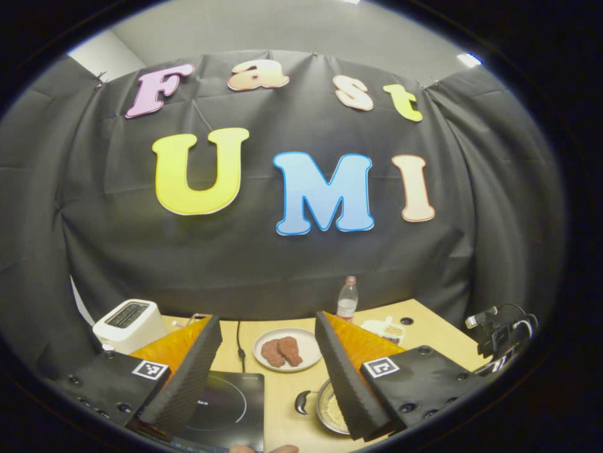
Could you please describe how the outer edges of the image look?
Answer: Dark and rounded, like a fisheye view
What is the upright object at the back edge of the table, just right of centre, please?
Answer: It is a clear bottle with a label.
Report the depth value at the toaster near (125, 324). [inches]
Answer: approx. 12.2 inches
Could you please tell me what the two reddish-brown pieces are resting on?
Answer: They are resting on a round white plate.
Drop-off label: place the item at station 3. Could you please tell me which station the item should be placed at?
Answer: Station 3
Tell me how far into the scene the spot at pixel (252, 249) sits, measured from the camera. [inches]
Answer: approx. 25.7 inches
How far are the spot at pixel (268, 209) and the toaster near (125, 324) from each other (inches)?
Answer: approx. 23.6 inches
